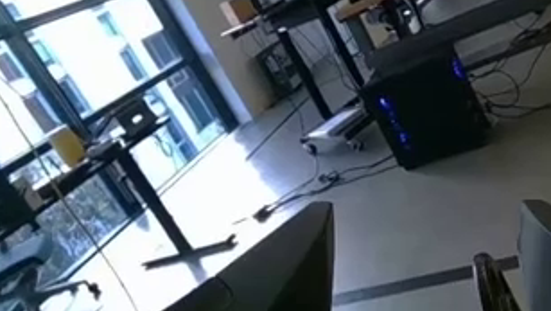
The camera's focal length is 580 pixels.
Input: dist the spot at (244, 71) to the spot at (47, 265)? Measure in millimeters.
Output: Best guess: 2267 millimeters.
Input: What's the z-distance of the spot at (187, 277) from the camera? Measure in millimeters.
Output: Somewhere near 3078 millimeters.
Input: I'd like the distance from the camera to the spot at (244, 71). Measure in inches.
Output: Depth: 202 inches.
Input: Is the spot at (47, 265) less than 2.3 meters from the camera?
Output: No
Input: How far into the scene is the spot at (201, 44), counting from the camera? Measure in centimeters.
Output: Close to 495 centimeters.
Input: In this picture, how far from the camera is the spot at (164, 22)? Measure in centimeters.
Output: Depth: 501 centimeters.
